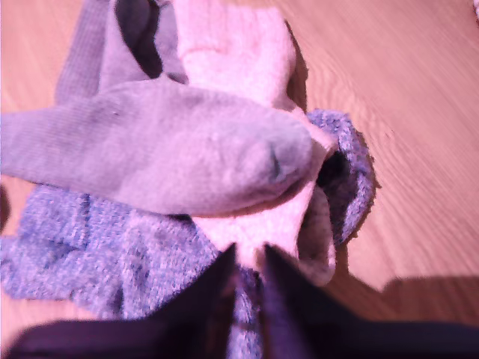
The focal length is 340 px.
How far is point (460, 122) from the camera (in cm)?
19.4
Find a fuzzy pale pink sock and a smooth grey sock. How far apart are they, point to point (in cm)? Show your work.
Fuzzy pale pink sock: at (236, 48), depth ≈ 21.5 cm
Smooth grey sock: at (163, 146), depth ≈ 18.6 cm
Difference across the image ≈ 7.6 cm
Depth difference = 21.5 − 18.6 = 2.9 cm
Straight-line distance = √(difference across the image² + depth difference²) = √(7.6² + 2.9²) = 8.1 cm
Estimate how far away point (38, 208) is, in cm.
21.1
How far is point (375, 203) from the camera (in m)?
0.19
